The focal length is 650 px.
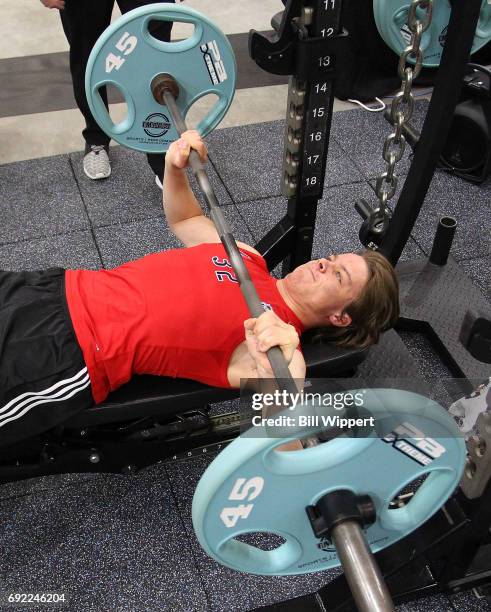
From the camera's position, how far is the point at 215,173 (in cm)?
321

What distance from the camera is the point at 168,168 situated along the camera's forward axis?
1899 mm

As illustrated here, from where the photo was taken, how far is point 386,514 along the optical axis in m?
1.35

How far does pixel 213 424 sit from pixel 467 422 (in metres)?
0.77

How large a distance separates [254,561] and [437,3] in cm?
166

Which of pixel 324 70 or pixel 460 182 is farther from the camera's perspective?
pixel 460 182

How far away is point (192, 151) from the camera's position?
1.86m

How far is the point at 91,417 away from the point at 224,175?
183 cm

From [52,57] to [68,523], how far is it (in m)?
3.23

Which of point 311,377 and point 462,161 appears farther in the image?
point 462,161

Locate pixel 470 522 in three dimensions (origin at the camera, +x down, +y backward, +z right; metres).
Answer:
(0.51, -1.52, 0.53)

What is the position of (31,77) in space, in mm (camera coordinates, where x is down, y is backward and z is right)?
(-1400, -3965, -1312)

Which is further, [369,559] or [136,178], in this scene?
[136,178]

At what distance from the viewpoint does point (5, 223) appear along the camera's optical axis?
290cm

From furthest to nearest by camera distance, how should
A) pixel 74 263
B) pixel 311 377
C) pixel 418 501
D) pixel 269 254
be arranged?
pixel 74 263 → pixel 269 254 → pixel 311 377 → pixel 418 501

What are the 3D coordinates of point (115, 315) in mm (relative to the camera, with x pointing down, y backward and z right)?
(25, -1676, -337)

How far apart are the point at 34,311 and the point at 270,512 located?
0.84 metres

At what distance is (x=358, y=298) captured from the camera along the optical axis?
68.1 inches

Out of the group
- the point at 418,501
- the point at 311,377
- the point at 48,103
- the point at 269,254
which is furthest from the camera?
the point at 48,103

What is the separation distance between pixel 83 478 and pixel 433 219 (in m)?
1.93

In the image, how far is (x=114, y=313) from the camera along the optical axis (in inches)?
66.1

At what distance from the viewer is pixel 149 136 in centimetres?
222

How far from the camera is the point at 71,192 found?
3078 millimetres
